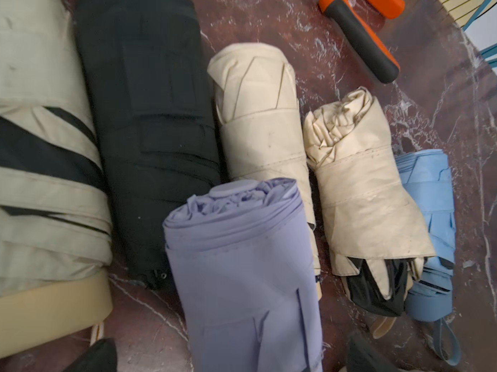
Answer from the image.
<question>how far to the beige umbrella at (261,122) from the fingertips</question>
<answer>11.0 centimetres</answer>
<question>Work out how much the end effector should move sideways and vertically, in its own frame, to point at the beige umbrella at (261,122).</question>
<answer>1.9 centimetres to the right, then 6.9 centimetres up</answer>
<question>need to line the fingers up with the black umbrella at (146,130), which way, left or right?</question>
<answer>left</answer>
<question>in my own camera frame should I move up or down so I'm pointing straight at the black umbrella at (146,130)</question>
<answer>up</answer>
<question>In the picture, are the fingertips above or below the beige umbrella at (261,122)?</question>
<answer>below</answer>
